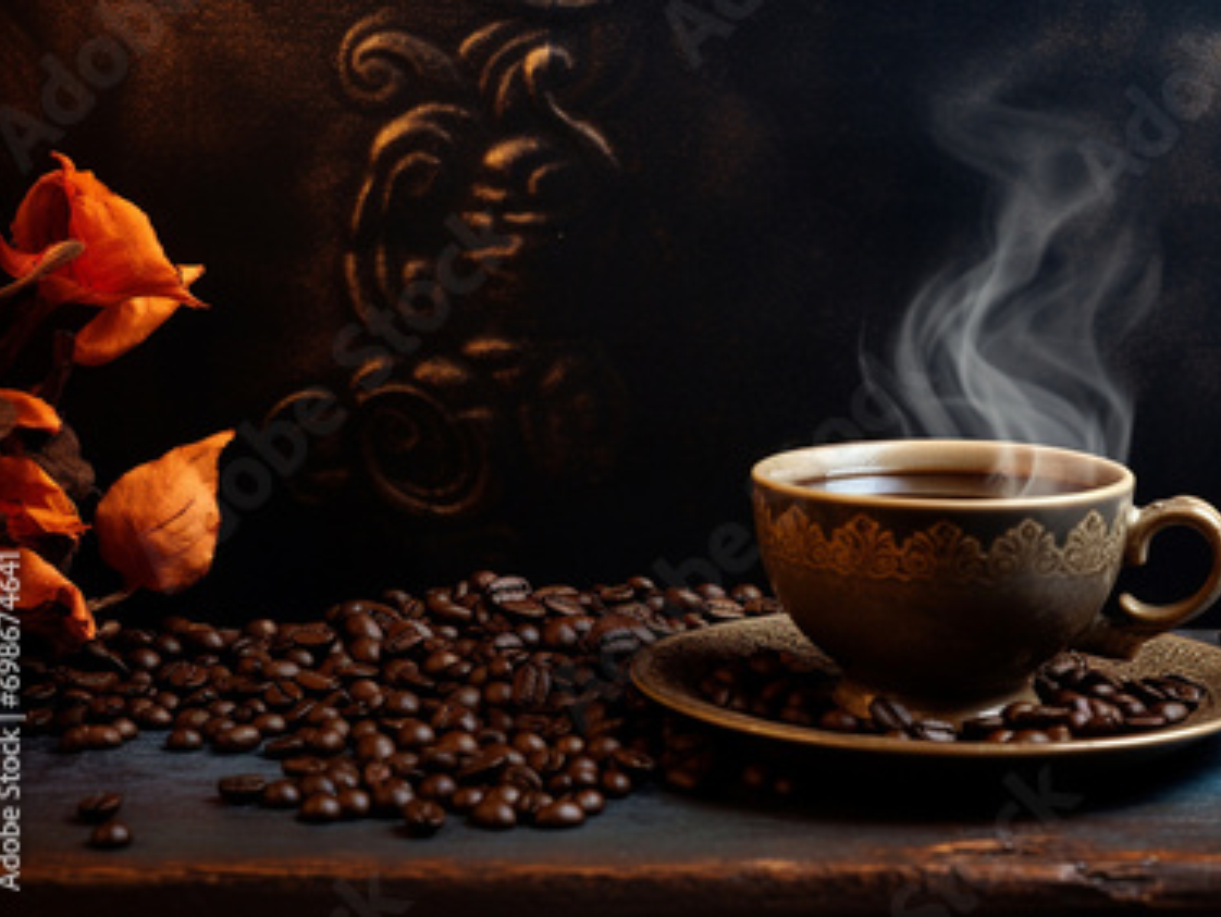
farther one between the spot at pixel (x=801, y=419) and the ceramic coffee cup - The spot at pixel (x=801, y=419)
Distance (the saucer @ (x=775, y=634), the dried orange leaf @ (x=164, y=517)) - 6 inches
range the spot at pixel (x=919, y=393) to the spot at pixel (x=814, y=602) - 6 inches
